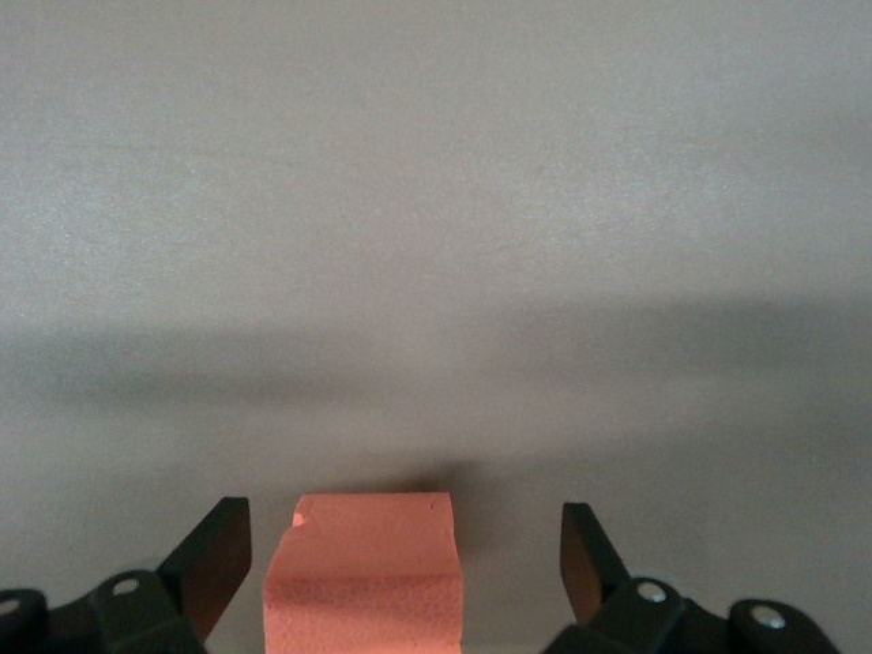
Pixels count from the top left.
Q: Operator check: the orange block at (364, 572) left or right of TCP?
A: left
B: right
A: A
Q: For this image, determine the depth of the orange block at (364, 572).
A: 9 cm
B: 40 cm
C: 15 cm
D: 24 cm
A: C
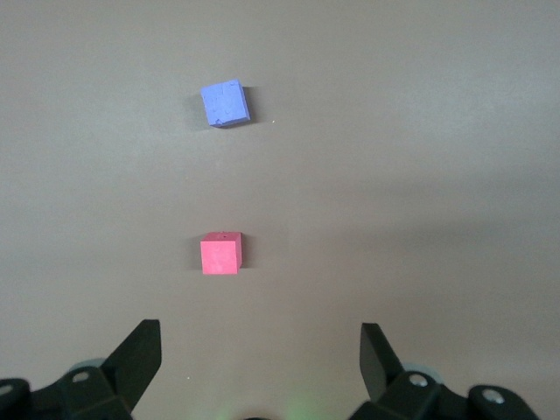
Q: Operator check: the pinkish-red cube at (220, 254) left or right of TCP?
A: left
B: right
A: A
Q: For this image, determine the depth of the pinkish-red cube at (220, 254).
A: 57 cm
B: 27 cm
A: A
